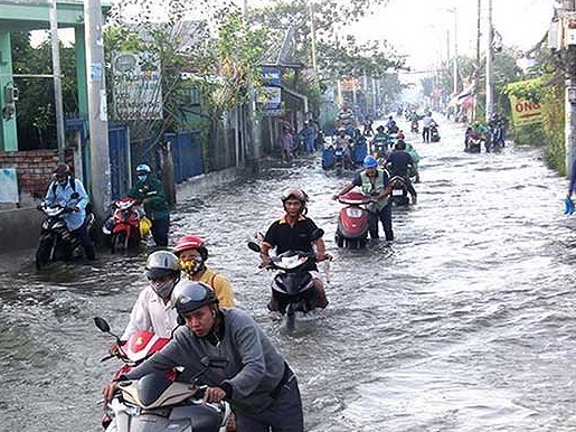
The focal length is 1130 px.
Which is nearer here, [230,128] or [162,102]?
[162,102]

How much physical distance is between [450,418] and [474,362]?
1.80m

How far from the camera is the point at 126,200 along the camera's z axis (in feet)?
57.3

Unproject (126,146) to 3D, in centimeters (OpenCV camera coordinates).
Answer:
(-323, -140, 2268)

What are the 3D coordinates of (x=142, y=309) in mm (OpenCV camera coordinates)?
(-877, 563, 6794)

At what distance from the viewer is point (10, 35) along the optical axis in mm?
24123

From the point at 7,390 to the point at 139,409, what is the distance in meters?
3.93

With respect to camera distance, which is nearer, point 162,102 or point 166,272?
point 166,272

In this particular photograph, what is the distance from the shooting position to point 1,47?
2353cm

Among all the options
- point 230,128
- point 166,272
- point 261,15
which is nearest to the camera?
point 166,272

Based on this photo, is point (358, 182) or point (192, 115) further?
point (192, 115)

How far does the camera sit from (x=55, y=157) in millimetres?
18706

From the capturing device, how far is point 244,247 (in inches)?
688

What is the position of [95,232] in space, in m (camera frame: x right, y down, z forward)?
(-3.08, 0.26, 18.02)

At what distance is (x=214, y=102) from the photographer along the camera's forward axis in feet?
106

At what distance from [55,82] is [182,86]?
7343 mm

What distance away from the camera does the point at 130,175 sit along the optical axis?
22.8m

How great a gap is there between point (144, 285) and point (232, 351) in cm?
824

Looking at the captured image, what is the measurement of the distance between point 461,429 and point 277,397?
1982 millimetres

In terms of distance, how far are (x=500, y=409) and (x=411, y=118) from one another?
7123cm

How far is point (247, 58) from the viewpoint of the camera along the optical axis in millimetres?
33024

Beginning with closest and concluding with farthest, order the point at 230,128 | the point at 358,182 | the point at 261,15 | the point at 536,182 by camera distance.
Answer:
the point at 358,182
the point at 536,182
the point at 230,128
the point at 261,15

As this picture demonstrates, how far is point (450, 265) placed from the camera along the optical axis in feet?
50.0
